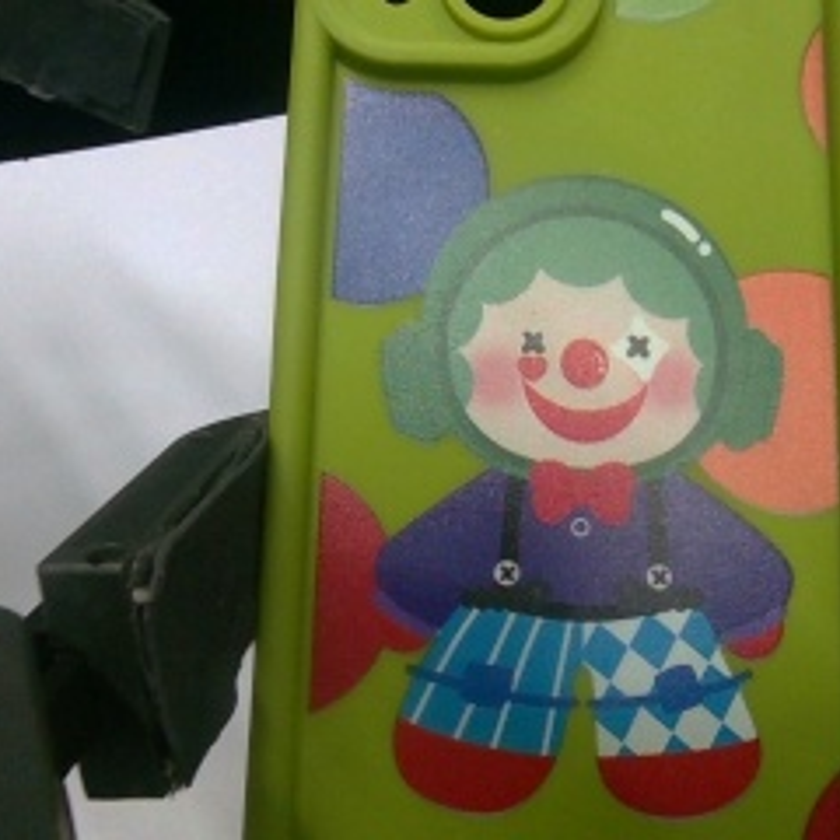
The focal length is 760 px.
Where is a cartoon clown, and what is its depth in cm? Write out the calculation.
Pixel: (582, 579)
Opposite edges: (580, 721), (590, 178)
Size in the image = sqrt((590 - 580)^2 + (721 - 178)^2) = 543 px
Real size ≈ 5.9 cm
Distance from the camera = focal length * real size / size in the image = 760 * 5.9 / 543 = 8.3 cm
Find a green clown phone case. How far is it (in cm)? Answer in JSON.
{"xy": [579, 652], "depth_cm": 8.0}
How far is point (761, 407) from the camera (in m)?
0.082
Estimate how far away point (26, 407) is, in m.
0.288
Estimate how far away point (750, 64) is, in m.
0.087
